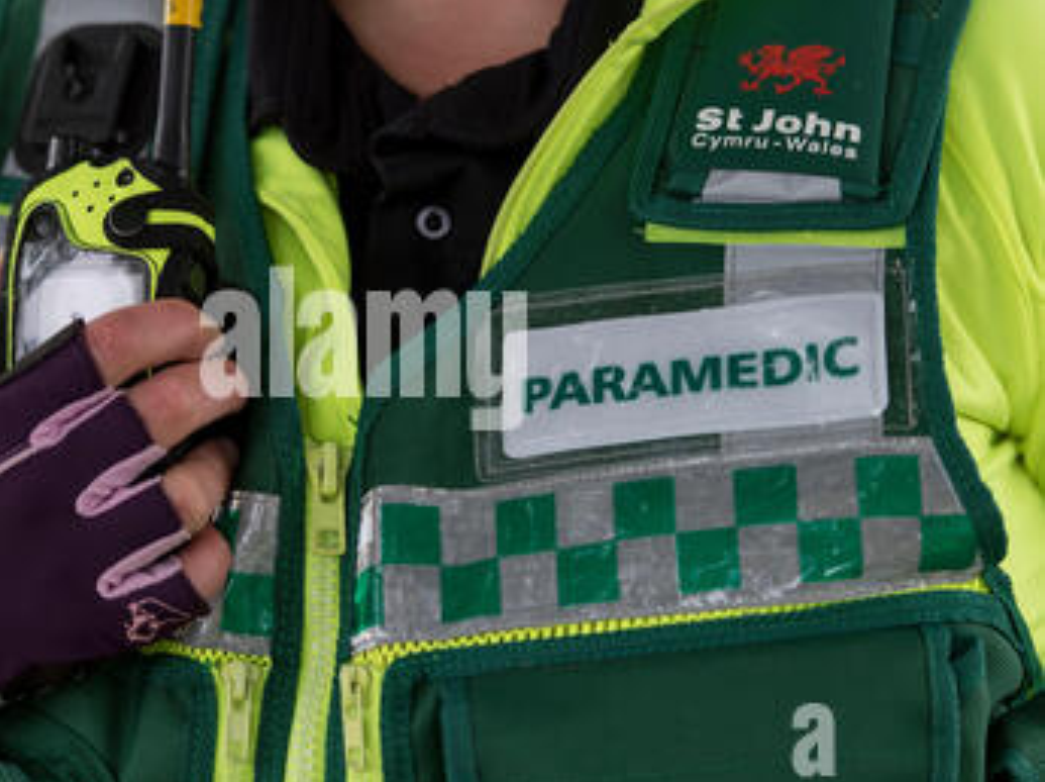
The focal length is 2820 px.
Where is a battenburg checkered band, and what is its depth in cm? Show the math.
Position in the image: (658, 544)
Endpoints: (361, 574), (961, 513)
Span in the image = √((961 - 361)² + (574 - 513)²) = 603 px
Actual span ≈ 19.2 cm
Depth = focal length × actual span / span in the image = 2820 × 19.2 / 603 = 89.8 cm
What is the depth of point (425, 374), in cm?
91.7
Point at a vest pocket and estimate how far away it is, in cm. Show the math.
Position in the image: (713, 722)
Endpoints: (392, 759), (1016, 680)
Span in the image = √((1016 - 392)² + (759 - 680)²) = 629 px
Actual span ≈ 19.8 cm
Depth = focal length × actual span / span in the image = 2820 × 19.8 / 629 = 88.8 cm
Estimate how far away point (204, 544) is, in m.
0.916
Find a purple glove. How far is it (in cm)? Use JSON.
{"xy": [7, 534], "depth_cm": 90.4}
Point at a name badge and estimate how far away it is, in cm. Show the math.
Position in the image: (695, 374)
Endpoints: (504, 398), (882, 350)
Span in the image = √((882 - 504)² + (398 - 350)²) = 381 px
Actual span ≈ 12.3 cm
Depth = focal length × actual span / span in the image = 2820 × 12.3 / 381 = 91.0 cm
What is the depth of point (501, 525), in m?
0.905
